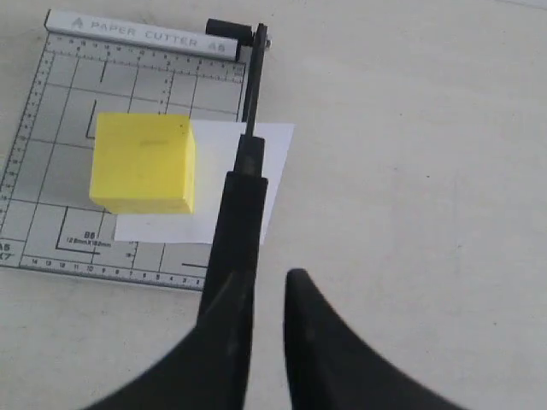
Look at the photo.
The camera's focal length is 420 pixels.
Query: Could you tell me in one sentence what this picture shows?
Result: A small paper cutter with a black arm sits on a pale surface, holding a sheet of white paper with a yellow block on top, while dark gripper fingers reach in from the bottom edge.
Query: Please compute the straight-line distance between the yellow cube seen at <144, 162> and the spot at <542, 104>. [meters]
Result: 0.395 metres.
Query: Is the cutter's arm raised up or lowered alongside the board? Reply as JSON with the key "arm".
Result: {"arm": "lowered"}
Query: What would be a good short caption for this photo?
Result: A yellow block rests on paper in a tabletop paper cutter.
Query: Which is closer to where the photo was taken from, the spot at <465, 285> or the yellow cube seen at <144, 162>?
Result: The yellow cube seen at <144, 162>.
